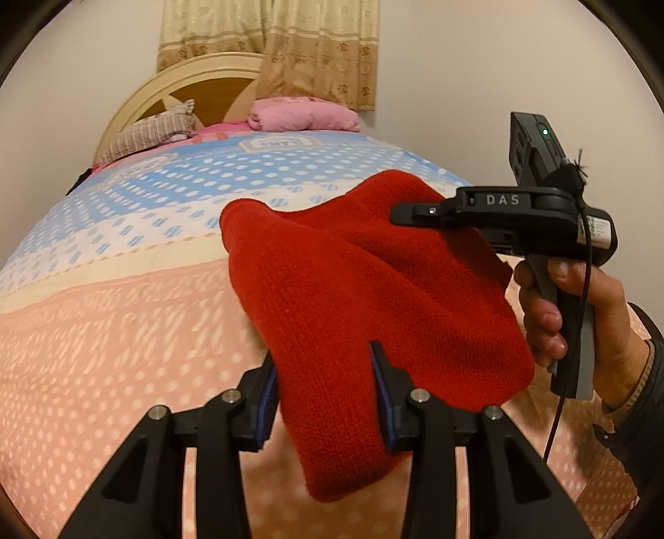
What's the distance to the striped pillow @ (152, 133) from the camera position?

roughly 0.997 m

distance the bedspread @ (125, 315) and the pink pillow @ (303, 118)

roughly 1.201 m

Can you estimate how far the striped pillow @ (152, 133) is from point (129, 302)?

roughly 1.365 m

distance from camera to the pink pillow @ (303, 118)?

roughly 1.064 m

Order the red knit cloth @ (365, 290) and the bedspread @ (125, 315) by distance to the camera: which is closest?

the red knit cloth

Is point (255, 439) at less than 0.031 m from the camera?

nope

